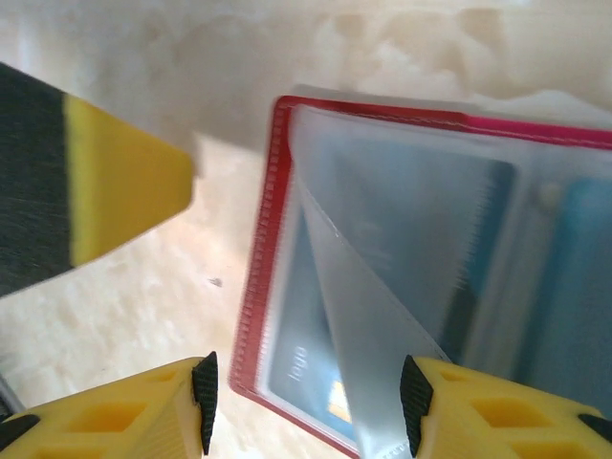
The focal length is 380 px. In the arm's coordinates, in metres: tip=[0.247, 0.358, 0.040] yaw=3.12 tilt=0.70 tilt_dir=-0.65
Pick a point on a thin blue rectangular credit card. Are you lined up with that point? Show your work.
Thin blue rectangular credit card: pixel (411, 220)
Going straight down, the gripper lands at: (344, 351)
Error right in the image ≈ 0.018 m
Error up in the image ≈ 0.038 m
Image right, in the arm's axes = (cos(yaw), sin(yaw)) = (cos(3.12), sin(3.12)) = (-1.000, 0.022)
Image up, in the arm's axes = (-sin(yaw), cos(yaw)) = (-0.022, -1.000)
Move = error right × image right + error up × image up = 0.018 × (-1.000, 0.022) + 0.038 × (-0.022, -1.000) = (-0.019, -0.038) m
Goal = tip + move = (0.247, 0.358) + (-0.019, -0.038) = (0.228, 0.320) m
Length of the move = √((-0.019)² + (-0.038)²) = 0.042 m
Lined up (within 0.02 m)? 0.042 ≥ 0.02, so no
